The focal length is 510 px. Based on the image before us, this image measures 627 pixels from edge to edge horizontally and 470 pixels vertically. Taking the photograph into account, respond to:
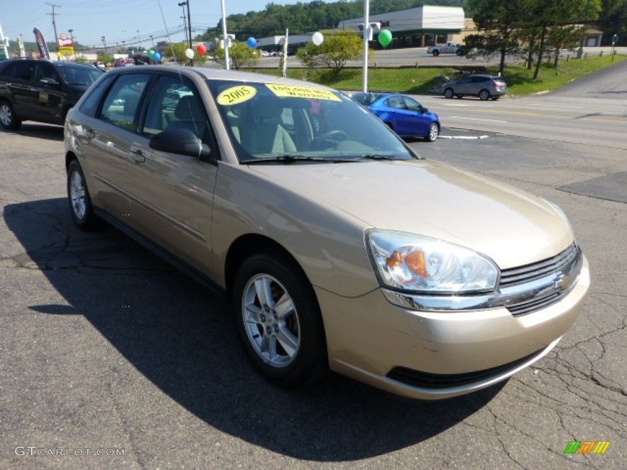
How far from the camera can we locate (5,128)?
45.7 ft

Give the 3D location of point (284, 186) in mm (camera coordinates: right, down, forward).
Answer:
(-154, -258, 2717)

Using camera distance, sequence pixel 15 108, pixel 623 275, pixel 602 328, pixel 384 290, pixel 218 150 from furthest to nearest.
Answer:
pixel 15 108, pixel 623 275, pixel 602 328, pixel 218 150, pixel 384 290

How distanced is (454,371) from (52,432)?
1879 mm

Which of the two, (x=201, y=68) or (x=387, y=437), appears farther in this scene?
(x=201, y=68)

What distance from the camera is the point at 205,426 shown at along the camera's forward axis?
8.21 feet

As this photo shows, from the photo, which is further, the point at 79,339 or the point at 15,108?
the point at 15,108

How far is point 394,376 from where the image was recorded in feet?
7.57

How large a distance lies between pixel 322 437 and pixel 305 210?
3.62 feet

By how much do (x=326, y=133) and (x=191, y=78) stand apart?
1017mm

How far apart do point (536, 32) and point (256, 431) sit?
152ft

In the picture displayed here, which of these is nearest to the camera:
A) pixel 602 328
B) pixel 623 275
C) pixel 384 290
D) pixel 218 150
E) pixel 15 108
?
pixel 384 290

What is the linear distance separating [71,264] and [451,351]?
11.6 ft

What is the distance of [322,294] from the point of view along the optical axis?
241cm

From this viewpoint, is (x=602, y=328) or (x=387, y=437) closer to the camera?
(x=387, y=437)

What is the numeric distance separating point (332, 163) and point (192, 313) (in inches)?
58.5

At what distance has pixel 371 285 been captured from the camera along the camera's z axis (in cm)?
222

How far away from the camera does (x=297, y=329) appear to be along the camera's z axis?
267 centimetres

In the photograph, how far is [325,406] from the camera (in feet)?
8.88

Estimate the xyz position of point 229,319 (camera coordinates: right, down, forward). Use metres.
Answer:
(-0.59, 0.60, 3.61)

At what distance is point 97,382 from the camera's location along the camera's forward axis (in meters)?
2.80

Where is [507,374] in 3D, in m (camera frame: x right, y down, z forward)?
(0.92, 0.66, 2.43)

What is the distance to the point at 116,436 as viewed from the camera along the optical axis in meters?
2.40
